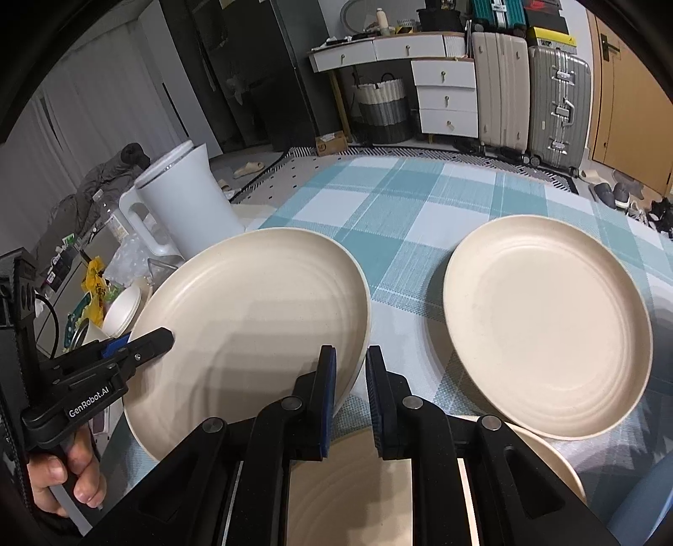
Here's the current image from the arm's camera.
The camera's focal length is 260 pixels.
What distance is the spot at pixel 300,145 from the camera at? roughly 1.94 m
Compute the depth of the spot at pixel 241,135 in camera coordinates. roughly 2.20 m
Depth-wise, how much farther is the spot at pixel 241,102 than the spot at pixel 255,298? roughly 1.62 m
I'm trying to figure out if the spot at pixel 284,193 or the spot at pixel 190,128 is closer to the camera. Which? the spot at pixel 284,193
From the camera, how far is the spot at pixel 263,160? roughly 2.00 m
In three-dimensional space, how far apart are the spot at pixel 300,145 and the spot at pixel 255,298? roughly 2.17 m
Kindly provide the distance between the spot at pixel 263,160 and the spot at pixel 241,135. roughly 0.64 m
